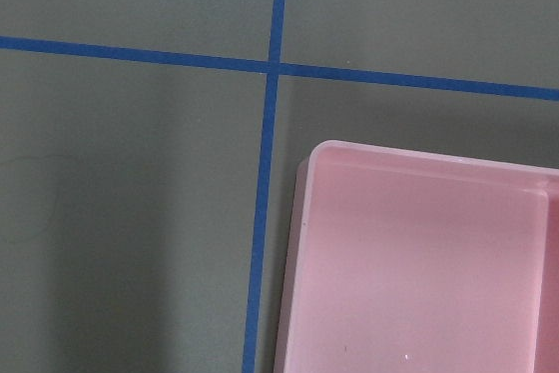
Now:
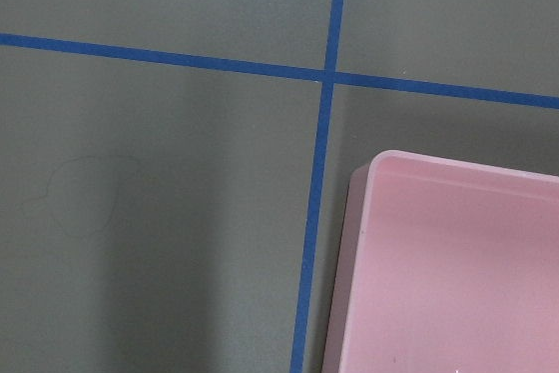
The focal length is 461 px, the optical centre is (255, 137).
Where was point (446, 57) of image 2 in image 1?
[389, 46]
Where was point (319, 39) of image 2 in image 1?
[263, 30]
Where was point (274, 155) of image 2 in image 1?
[220, 149]
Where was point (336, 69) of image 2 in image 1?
[280, 60]
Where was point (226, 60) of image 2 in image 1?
[167, 53]
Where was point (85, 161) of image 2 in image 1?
[21, 162]
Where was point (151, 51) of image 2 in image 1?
[88, 45]
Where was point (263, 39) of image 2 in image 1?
[205, 31]
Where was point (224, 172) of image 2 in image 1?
[169, 168]
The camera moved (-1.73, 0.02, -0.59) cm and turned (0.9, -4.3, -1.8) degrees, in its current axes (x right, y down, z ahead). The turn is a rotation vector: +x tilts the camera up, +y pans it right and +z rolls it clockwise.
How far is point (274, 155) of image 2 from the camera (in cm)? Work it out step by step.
Same point in image 1: (220, 149)
Lens distortion: small
Without the rotation = (220, 149) rotated by (-0.9, 4.3, 1.8) degrees = (254, 156)
Disparity in x = 254 - 274 = -20 px
Pixels from centre = 254 - 255 = -1 px
Depth = (focal length * move right - pixels from centre * move ahead) / disparity = (461 * (-1.73) - (-1) * (-0.59)) / (-20) = (-797.53 - 0.59) / (-20) = -798.12 / (-20) = 39.9 cm
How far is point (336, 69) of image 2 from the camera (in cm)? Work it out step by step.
Same point in image 1: (280, 60)
Lens distortion: small
Without the rotation = (280, 60) rotated by (-0.9, 4.3, 1.8) degrees = (317, 68)
Disparity in x = 317 - 336 = -19 px
Pixels from centre = 317 - 255 = 62 px
Depth = (focal length * move right - pixels from centre * move ahead) / disparity = (461 * (-1.73) - 62 * (-0.59)) / (-19) = (-797.53 - (-36.58)) / (-19) = -760.95 / (-19) = 40.1 cm
